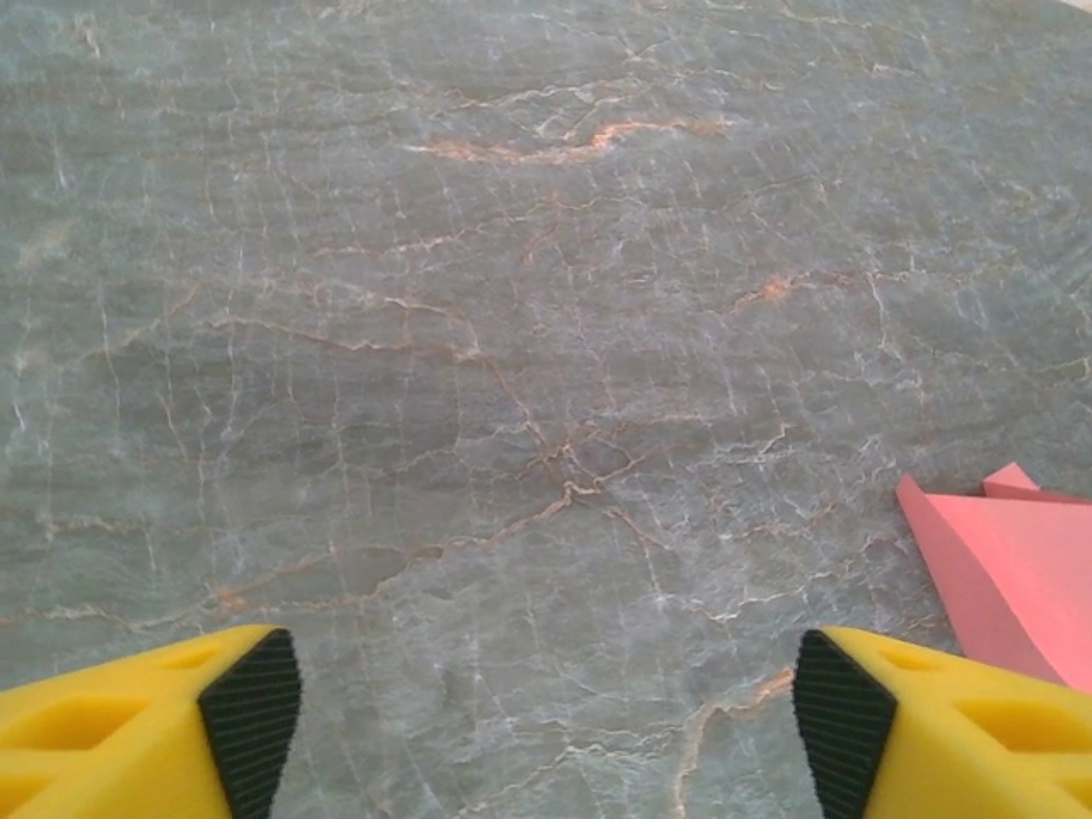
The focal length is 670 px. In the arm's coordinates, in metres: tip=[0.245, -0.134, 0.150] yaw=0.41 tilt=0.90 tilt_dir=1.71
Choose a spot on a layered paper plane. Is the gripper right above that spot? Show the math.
Layered paper plane: pixel (1007, 553)
Where the gripper would land: (415, 682)
Offset right in the image ≈ 0.226 m
Offset up in the image ≈ 0.046 m
Image right, in the arm's axes = (cos(yaw), sin(yaw)) = (cos(0.41), sin(0.41)) = (0.917, 0.399)
Image up, in the arm's axes = (-sin(yaw), cos(yaw)) = (-0.399, 0.917)
Move = offset right × image right + offset up × image up = 0.226 × (0.917, 0.399) + 0.046 × (-0.399, 0.917) = (0.189, 0.132) m
New position = tip + move = (0.245, -0.134) + (0.189, 0.132) = (0.434, -0.002) m
Length of the move = √(0.189² + 0.132²) = 0.231 m
Lined up (within 0.02 m)? 0.231 ≥ 0.02, so no
